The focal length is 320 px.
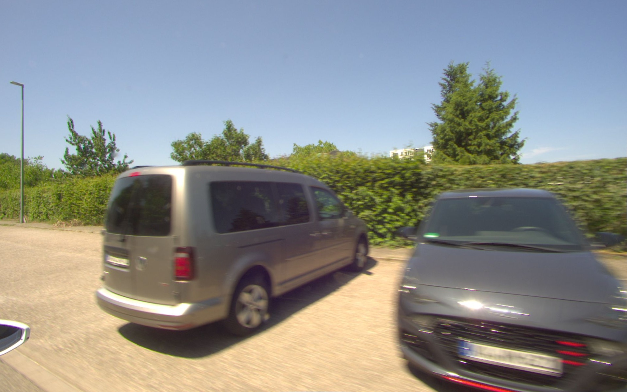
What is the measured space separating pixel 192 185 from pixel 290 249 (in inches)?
59.7

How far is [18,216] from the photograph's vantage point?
23454mm

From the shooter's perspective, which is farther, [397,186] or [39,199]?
[39,199]

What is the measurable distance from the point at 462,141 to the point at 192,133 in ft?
61.1

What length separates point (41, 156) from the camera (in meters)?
50.7

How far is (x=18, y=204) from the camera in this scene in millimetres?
23220

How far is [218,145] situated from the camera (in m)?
13.9

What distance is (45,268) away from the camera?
7.12 meters

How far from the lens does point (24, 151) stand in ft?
66.0

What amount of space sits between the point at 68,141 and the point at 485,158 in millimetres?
27924

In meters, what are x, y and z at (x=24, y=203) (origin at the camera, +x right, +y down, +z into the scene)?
(-18.14, 0.08, 20.11)

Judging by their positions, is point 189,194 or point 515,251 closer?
point 515,251

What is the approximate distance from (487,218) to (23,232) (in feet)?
62.5

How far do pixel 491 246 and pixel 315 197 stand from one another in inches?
103

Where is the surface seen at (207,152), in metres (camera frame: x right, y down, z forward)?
(-4.77, -2.13, 14.45)

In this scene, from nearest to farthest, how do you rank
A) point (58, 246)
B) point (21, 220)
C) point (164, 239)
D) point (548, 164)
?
point (164, 239) → point (548, 164) → point (58, 246) → point (21, 220)

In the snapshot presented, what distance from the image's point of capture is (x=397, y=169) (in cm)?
849

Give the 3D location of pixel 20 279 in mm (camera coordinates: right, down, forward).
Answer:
(-5670, 1442, 6202)

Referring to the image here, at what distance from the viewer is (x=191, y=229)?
9.66 ft

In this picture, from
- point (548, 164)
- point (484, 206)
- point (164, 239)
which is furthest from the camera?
point (548, 164)

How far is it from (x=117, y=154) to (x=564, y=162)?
81.6 ft

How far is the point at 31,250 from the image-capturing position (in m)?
9.76

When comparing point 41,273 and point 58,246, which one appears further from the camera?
point 58,246
